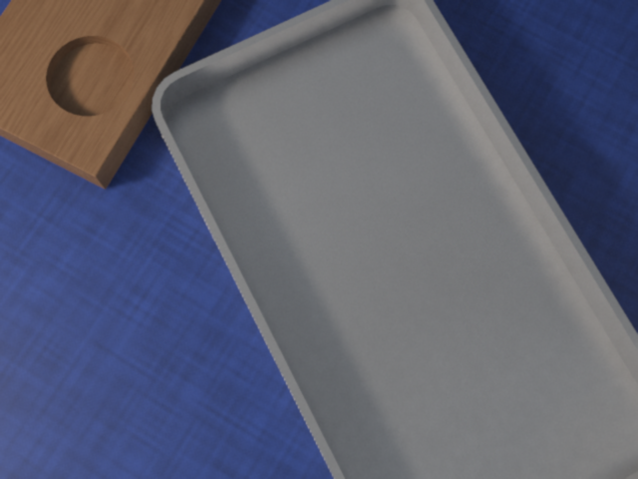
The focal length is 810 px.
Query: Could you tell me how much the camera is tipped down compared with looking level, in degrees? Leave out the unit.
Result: 76
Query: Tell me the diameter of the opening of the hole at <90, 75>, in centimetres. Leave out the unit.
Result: 4.7
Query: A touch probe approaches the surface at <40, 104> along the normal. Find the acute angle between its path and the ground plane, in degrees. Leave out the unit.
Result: 90
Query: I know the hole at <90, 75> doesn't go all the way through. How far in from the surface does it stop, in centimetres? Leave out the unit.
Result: 0.9
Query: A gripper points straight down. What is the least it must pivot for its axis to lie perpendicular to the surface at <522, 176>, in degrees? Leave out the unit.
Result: 90
